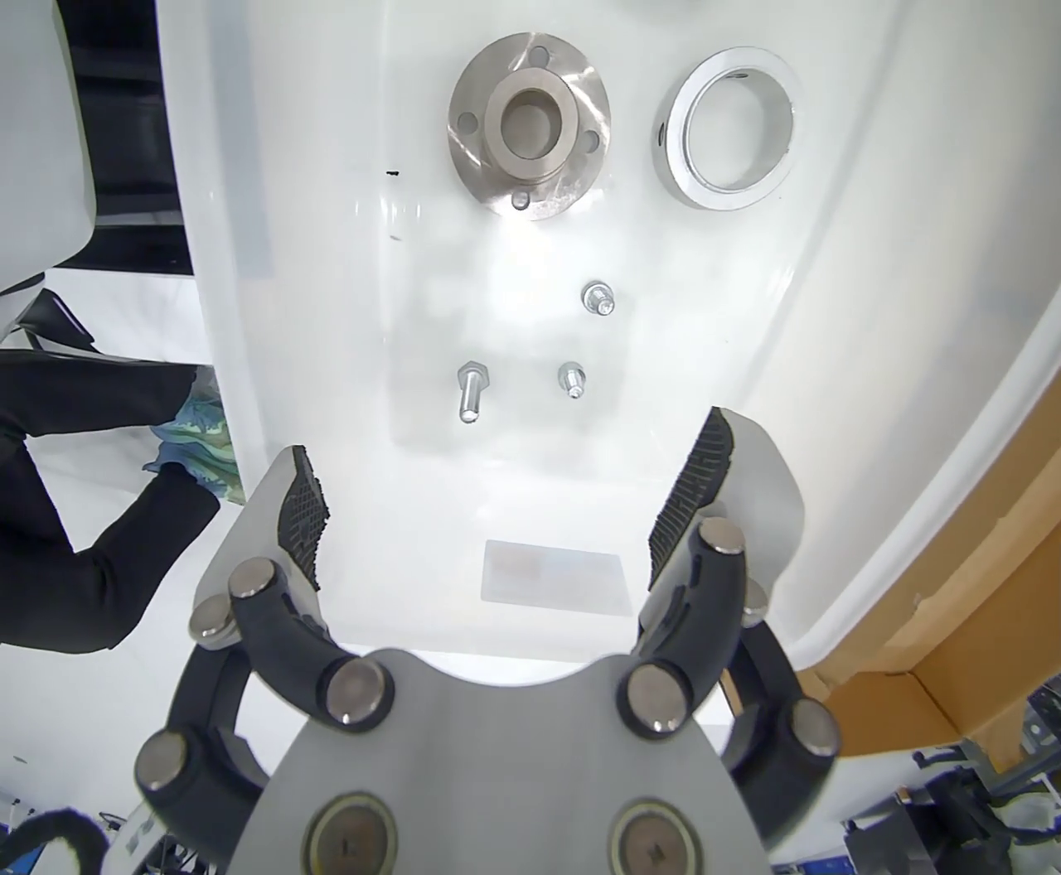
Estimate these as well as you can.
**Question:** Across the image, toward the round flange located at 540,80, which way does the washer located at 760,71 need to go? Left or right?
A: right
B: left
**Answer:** B

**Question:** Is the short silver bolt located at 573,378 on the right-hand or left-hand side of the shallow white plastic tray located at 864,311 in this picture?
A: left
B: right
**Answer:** A

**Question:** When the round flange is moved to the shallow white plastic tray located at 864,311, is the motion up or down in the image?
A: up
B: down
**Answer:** B

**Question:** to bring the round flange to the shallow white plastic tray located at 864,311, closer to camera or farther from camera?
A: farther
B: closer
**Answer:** A

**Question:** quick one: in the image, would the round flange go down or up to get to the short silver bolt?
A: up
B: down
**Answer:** B

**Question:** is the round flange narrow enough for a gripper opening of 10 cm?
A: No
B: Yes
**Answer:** B

